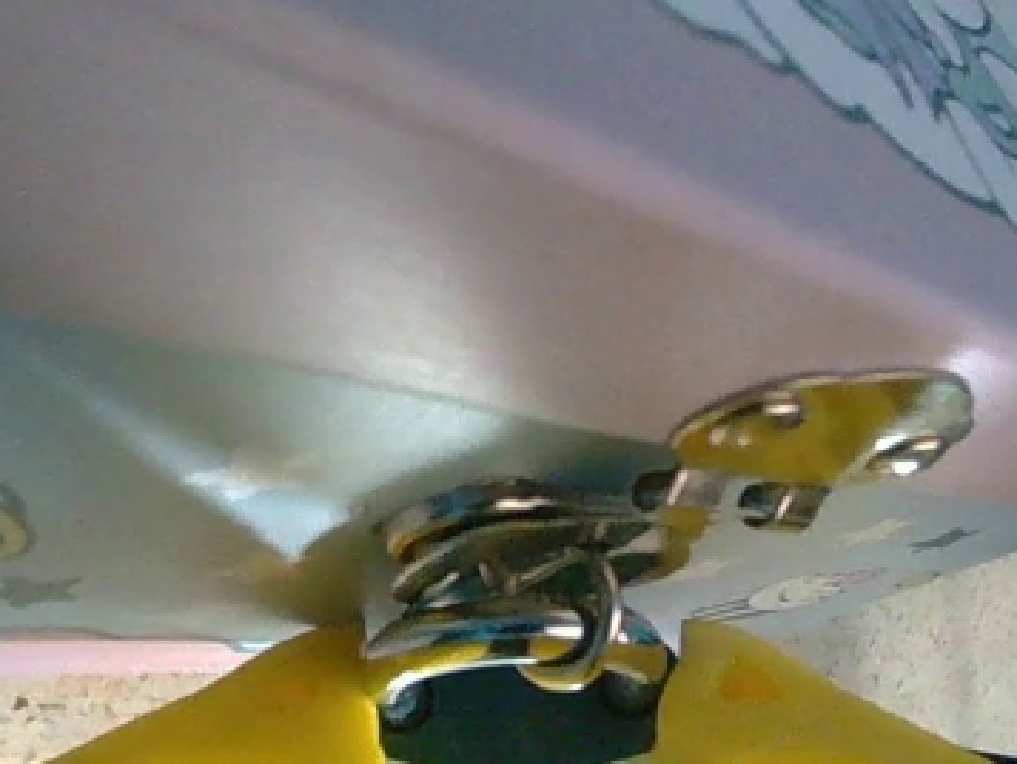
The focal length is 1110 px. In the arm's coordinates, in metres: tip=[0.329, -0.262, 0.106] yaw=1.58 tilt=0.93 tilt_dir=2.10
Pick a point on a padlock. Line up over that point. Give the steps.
Padlock: at (505, 756)
Where the gripper would land: (519, 696)
Error right in the picture ≈ -0.005 m
Error up in the picture ≈ -0.002 m
Picture right, in the arm's axes = (cos(yaw), sin(yaw)) = (cos(1.58), sin(1.58)) = (-0.009, 1.000)
Picture up, in the arm's axes = (-sin(yaw), cos(yaw)) = (-1.000, -0.009)
Move = error right × picture right + error up × picture up = -0.005 × (-0.009, 1.000) + (-0.002) × (-1.000, -0.009) = (0.002, -0.005) m
Target = tip + move = (0.329, -0.262) + (0.002, -0.005) = (0.331, -0.267) m
Distance to move = √(0.002² + (-0.005)²) = 0.005 m
Lined up before moving (within 0.02 m)? 0.005 < 0.02, so yes
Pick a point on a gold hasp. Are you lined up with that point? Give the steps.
Gold hasp: at (824, 431)
Where the gripper would land: (519, 696)
Error right in the picture ≈ -0.003 m
Error up in the picture ≈ 0.026 m
Picture right, in the arm's axes = (cos(yaw), sin(yaw)) = (cos(1.58), sin(1.58)) = (-0.009, 1.000)
Picture up, in the arm's axes = (-sin(yaw), cos(yaw)) = (-1.000, -0.009)
Move = error right × picture right + error up × picture up = -0.003 × (-0.009, 1.000) + 0.026 × (-1.000, -0.009) = (-0.026, -0.003) m
Target = tip + move = (0.329, -0.262) + (-0.026, -0.003) = (0.303, -0.265) m
Distance to move = √((-0.026)² + (-0.003)²) = 0.026 m
Lined up (within 0.02 m)? 0.026 ≥ 0.02, so no
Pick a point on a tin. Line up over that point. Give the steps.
Tin: at (448, 178)
Where the gripper would land: (519, 696)
Error right in the picture ≈ -0.038 m
Error up in the picture ≈ 0.041 m
Picture right, in the arm's axes = (cos(yaw), sin(yaw)) = (cos(1.58), sin(1.58)) = (-0.009, 1.000)
Picture up, in the arm's axes = (-sin(yaw), cos(yaw)) = (-1.000, -0.009)
Move = error right × picture right + error up × picture up = -0.038 × (-0.009, 1.000) + 0.041 × (-1.000, -0.009) = (-0.041, -0.038) m
Target = tip + move = (0.329, -0.262) + (-0.041, -0.038) = (0.288, -0.300) m
Distance to move = √((-0.041)² + (-0.038)²) = 0.056 m
Lined up before moving (within 0.02 m)? 0.056 ≥ 0.02, so no
